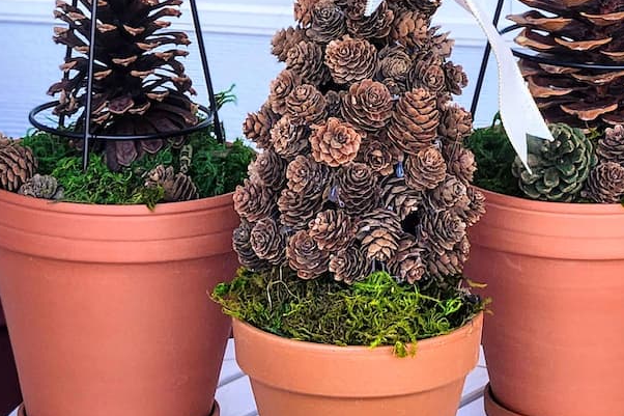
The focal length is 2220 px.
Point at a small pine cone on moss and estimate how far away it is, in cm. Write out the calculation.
Location: (556, 165)
Opposite edges: (526, 196), (586, 133)
Apparent size = √((586 - 526)² + (196 - 133)²) = 87 px
Actual size ≈ 5.4 cm
Depth = focal length × actual size / apparent size = 2220 × 5.4 / 87 = 137.8 cm
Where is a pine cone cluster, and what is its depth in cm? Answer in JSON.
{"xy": [358, 138], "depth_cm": 127.7}
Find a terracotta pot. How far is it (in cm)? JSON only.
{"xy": [111, 327], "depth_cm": 136.8}
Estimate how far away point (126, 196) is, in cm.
137.7
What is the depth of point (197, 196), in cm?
140.0
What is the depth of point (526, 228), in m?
1.362
